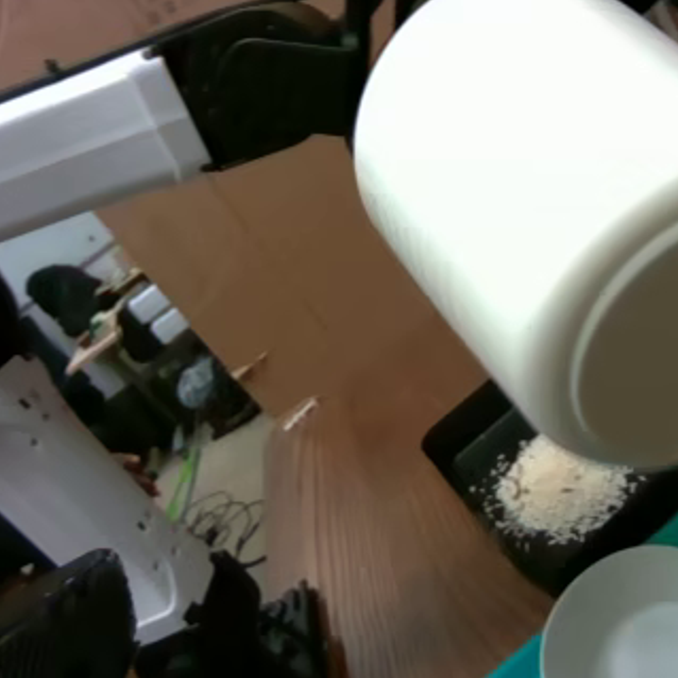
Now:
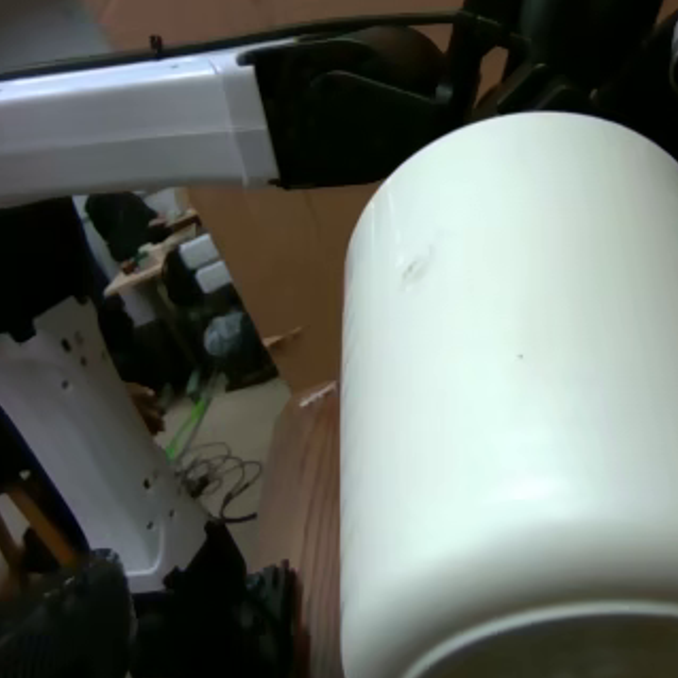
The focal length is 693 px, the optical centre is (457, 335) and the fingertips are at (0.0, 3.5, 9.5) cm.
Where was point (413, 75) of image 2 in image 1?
[317, 34]
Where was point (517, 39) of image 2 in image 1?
out of view
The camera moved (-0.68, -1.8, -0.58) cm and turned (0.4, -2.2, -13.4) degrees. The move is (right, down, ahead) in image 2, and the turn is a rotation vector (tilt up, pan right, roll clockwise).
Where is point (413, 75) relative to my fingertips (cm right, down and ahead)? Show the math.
Same point in image 1: (317, 34)
Lens distortion: small
Corrected for the turn = (317, 34) rotated by (-0.4, 2.2, 13.4) degrees = (417, 20)
Shift in y = 20 − 75 = -55 px
Pixels from centre = 20 − 335 = -315 px
Depth = (focal length × move down − pixels from centre × move ahead) ÷ shift = (693 × (-1.8) − (-315) × (-0.58)) ÷ (-55) = (-1247.4 − 182.7) ÷ (-55) = -1430.1 ÷ (-55) = 26.0 cm
Right of the camera = (x − centre x) × depth ÷ focal length = (413 − 457) × 26.0 ÷ 693 = -1.7 cm
Down from the camera = (y − centre y) × depth ÷ focal length = (75 − 335) × 26.0 ÷ 693 = -9.8 cm
Offset = (right, down, depth) − fingertips = (-1.7, -9.8, 26.0) − (0.0, 3.5, 9.5) = (-1.7, -13.3, 16.5) cm
If I closed now, would that point be between the fingertips? no
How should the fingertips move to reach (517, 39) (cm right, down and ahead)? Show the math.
Same point in image 1: out of view, so can't triangulate
Estimated depth ≈ 24.9 cm
Right of the camera = (x − centre x) × depth ÷ focal length = (517 − 457) × 24.9 ÷ 693 = 2.2 cm
Down from the camera = (y − centre y) × depth ÷ focal length = (39 − 335) × 24.9 ÷ 693 = -10.6 cm
Offset = (right, down, depth) − fingertips = (2.2, -10.6, 24.9) − (0.0, 3.5, 9.5) = (2.2, -14.1, 15.4) cm
If I closed now, would that point be between the fingertips? no
